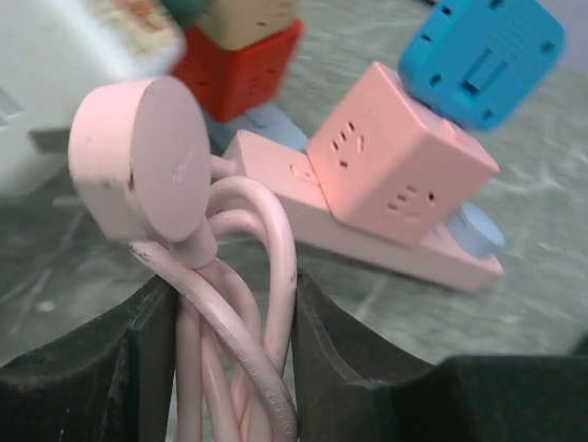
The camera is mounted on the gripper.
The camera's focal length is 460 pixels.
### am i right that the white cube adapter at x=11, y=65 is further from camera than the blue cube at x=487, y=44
No.

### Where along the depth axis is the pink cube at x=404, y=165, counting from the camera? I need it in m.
0.206 m.

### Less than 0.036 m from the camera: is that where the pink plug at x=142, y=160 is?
No.

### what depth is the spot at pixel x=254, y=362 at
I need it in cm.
11.7 cm.

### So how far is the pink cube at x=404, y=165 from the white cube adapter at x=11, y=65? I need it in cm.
15.6 cm.

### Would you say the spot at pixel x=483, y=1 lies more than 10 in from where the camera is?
No.

